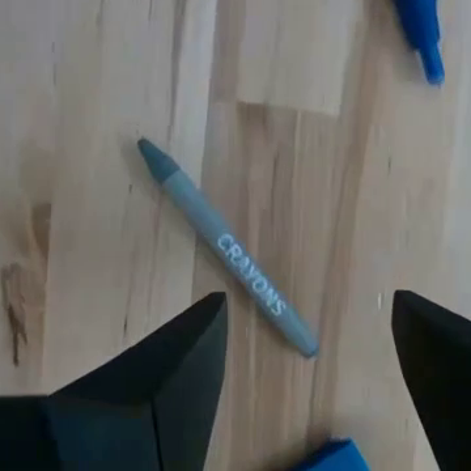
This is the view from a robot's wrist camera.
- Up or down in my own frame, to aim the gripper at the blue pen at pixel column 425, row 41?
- up
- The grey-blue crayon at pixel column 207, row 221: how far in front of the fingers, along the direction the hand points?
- about 0.031 meters
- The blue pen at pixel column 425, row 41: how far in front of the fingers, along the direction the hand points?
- about 0.060 meters
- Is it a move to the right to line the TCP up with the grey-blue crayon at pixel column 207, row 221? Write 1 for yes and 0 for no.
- 0
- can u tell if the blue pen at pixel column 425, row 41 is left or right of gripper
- right
